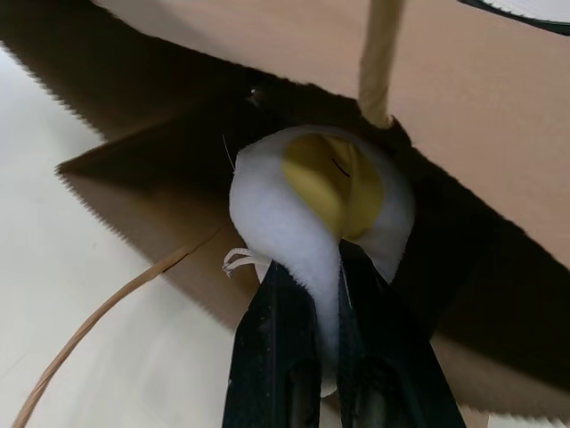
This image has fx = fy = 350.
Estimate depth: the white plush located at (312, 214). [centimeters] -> 7.6 centimeters
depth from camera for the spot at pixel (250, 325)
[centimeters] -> 6.4 centimeters
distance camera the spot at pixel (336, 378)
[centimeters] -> 6.8 centimeters
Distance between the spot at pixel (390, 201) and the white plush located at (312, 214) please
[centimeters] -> 3.9 centimeters
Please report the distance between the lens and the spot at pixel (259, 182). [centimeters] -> 7.9 centimeters
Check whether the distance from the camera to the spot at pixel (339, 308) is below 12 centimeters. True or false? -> True
